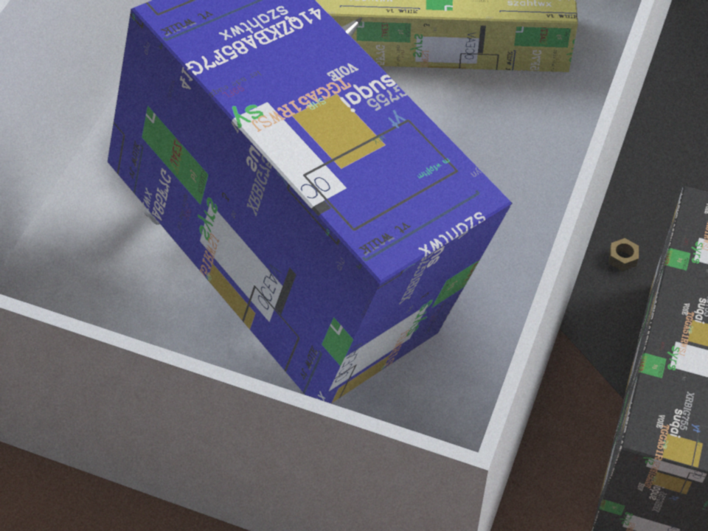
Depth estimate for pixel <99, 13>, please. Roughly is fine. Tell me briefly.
The estimated depth of pixel <99, 13> from the camera is 64 cm.
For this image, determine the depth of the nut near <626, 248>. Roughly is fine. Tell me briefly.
The nut near <626, 248> lies at roughly 62 cm from the camera.
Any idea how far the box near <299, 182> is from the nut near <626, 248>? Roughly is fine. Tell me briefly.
Between the box near <299, 182> and the nut near <626, 248>, the distance is 23 cm.
